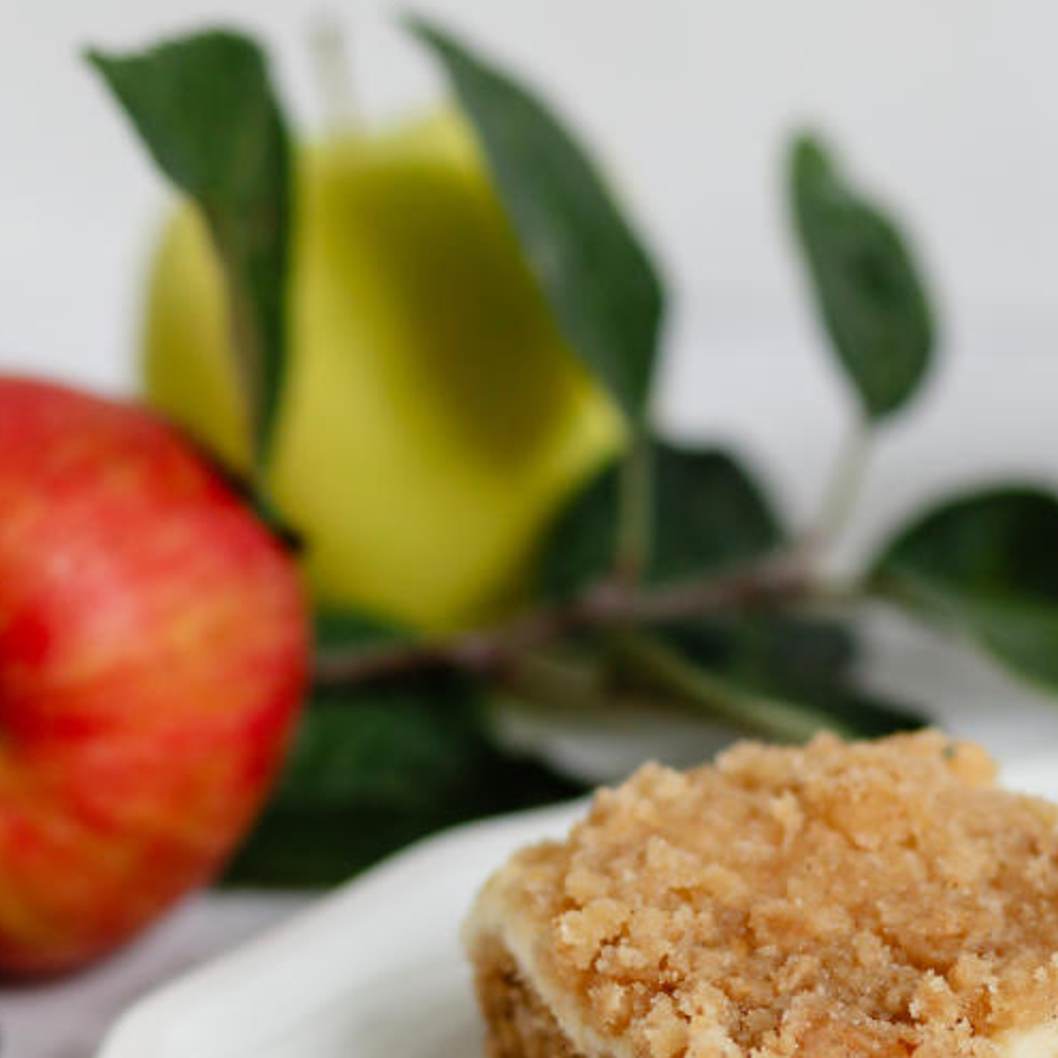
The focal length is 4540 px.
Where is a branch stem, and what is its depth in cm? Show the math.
Location: (585, 619)
Edges: (314, 675), (850, 589)
Apparent size = sqrt((850 - 314)**2 + (675 - 589)**2) = 543 px
Physical size ~ 7.0 cm
Distance from the camera = focal length * physical size / apparent size = 4540 * 7.0 / 543 = 58.5 cm
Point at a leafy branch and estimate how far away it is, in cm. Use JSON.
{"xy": [655, 508], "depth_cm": 60.3}
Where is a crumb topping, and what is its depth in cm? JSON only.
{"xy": [850, 941], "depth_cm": 45.2}
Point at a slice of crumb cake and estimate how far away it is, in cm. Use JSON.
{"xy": [867, 1042], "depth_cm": 43.7}
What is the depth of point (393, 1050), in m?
0.49
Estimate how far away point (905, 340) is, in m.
0.58
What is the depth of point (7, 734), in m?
0.51
